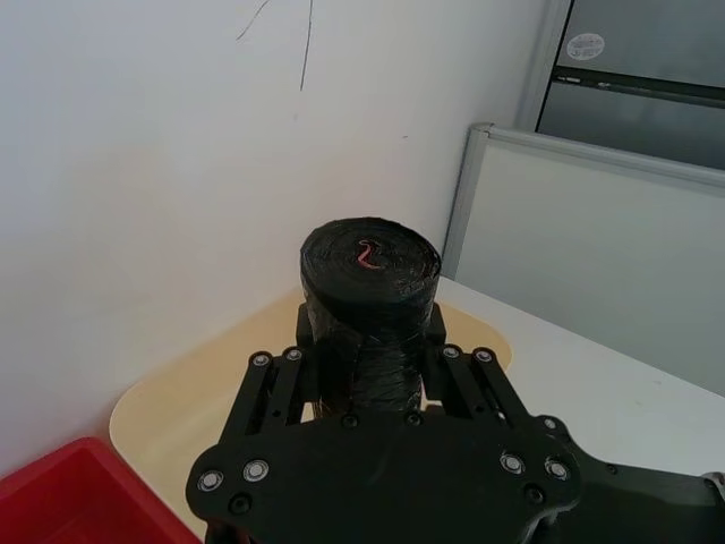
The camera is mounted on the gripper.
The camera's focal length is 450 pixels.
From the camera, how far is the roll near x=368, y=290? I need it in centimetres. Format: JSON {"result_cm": 13.4}
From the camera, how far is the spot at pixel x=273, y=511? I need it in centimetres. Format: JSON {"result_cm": 9.0}
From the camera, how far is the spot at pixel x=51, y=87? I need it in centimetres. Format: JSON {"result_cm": 24.7}
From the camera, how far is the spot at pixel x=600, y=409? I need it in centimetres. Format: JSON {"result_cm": 50.9}
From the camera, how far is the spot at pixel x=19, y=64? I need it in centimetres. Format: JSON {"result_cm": 23.2}
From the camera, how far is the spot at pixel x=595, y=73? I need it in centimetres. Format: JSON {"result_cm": 87.7}
